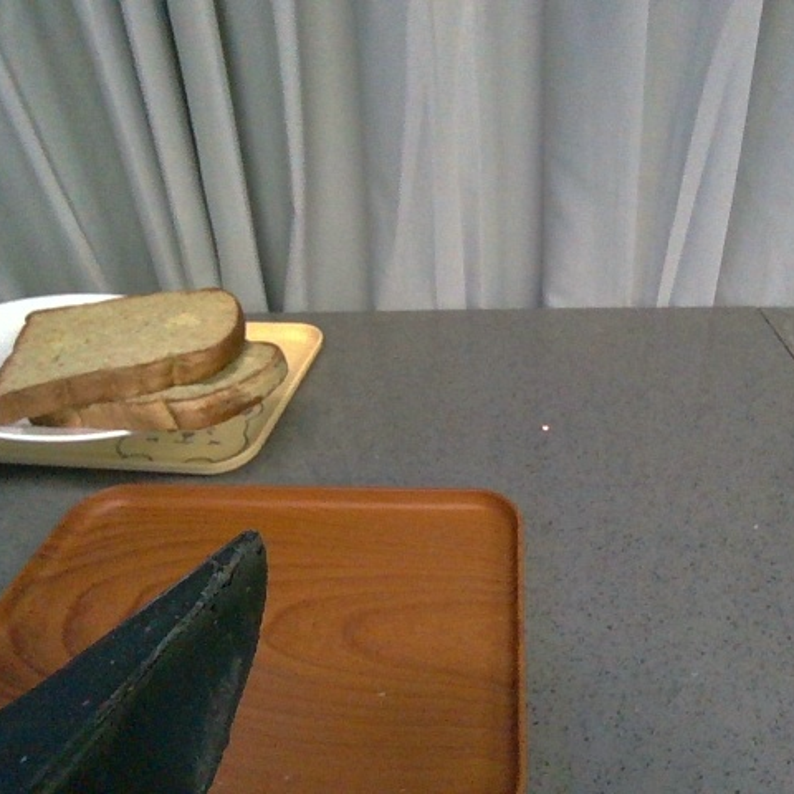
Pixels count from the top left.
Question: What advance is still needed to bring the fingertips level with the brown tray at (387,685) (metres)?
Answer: 0.15 metres along the approach axis.

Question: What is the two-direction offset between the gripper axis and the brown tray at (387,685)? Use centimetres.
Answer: It's 6 centimetres to the left and 23 centimetres down in the gripper's frame.

